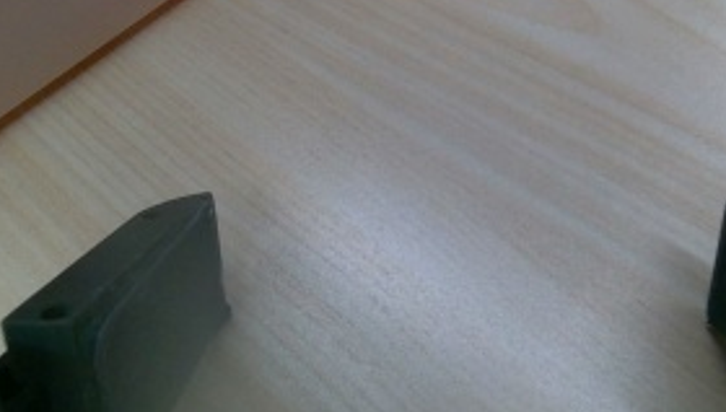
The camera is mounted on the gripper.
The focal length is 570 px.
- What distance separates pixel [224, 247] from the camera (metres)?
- approx. 0.140 meters
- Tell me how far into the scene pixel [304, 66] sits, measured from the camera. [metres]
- approx. 0.163 meters
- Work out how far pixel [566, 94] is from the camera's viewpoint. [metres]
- approx. 0.144 meters
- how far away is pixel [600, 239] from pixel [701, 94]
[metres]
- approx. 0.051 meters
